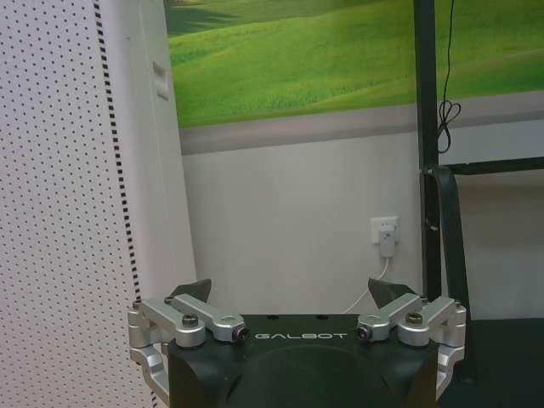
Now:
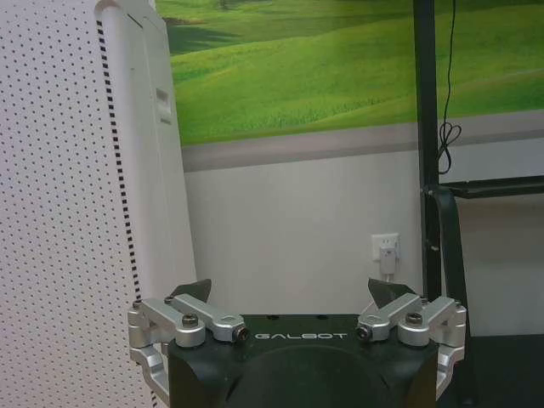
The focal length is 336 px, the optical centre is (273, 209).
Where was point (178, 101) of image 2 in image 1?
[176, 82]
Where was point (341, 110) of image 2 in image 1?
[340, 91]
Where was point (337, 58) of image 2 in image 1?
[336, 39]
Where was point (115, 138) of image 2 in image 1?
[111, 107]
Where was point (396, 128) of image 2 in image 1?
[395, 110]
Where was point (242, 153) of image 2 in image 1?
[241, 135]
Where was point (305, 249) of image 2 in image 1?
[304, 232]
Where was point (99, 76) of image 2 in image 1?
[94, 43]
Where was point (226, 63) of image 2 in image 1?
[224, 44]
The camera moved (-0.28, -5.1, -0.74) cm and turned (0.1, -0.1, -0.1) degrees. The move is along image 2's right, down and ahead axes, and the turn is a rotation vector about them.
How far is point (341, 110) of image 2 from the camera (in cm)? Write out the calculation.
Match in image 1: (340, 91)
Lens distortion: small
Corrected for the turn = (340, 91) rotated by (-0.1, 0.1, 0.1) degrees = (341, 92)
Shift in y = 92 - 110 = -18 px
Pixels from centre = 92 - 209 = -117 px
Depth = (focal length · move down - pixels from centre · move ahead) / shift = (336 · (-5.1) - (-117) · (-0.74)) / (-18) = (-1713.6 - 86.58) / (-18) = -1800.18 / (-18) = 100.0 cm
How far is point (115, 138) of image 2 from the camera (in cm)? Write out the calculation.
Match in image 1: (111, 107)
Lens distortion: small
Corrected for the turn = (111, 107) rotated by (-0.1, 0.1, 0.1) degrees = (112, 107)
Shift in y = 107 - 138 = -31 px
Pixels from centre = 107 - 209 = -102 px
Depth = (focal length · move down - pixels from centre · move ahead) / shift = (336 · (-5.1) - (-102) · (-0.74)) / (-31) = (-1713.6 - 75.48) / (-31) = -1789.08 / (-31) = 57.7 cm
